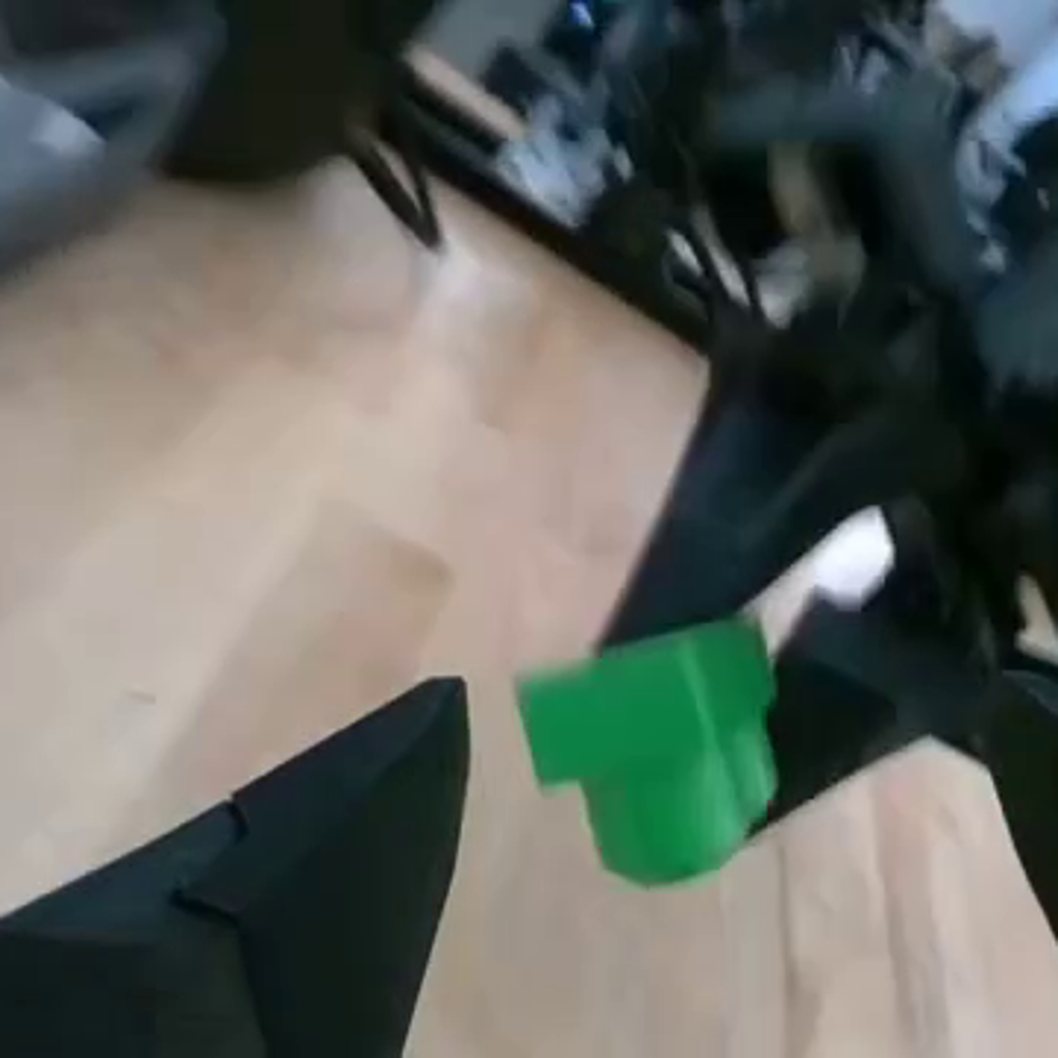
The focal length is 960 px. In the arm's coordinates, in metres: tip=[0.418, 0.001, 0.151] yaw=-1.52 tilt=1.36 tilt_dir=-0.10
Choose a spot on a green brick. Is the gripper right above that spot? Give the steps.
Green brick: at (659, 747)
Going straight down, the gripper lands: below the picture
Error right in the picture ≈ 0.014 m
Error up in the picture ≈ 0.027 m
Picture right, in the arm's axes = (cos(yaw), sin(yaw)) = (cos(-1.52), sin(-1.52)) = (0.051, -0.999)
Picture up, in the arm's axes = (-sin(yaw), cos(yaw)) = (0.999, 0.051)
Move = error right * picture right + error up * picture up = 0.014 * (0.051, -0.999) + 0.027 * (0.999, 0.051) = (0.028, -0.013) m
Goal = tip + move = (0.418, 0.001) + (0.028, -0.013) = (0.446, -0.012) m
Length of the move = sqrt(0.028^2 + (-0.013)^2) = 0.031 m
Lined up (within 0.02 m)? 0.031 >= 0.02, so no
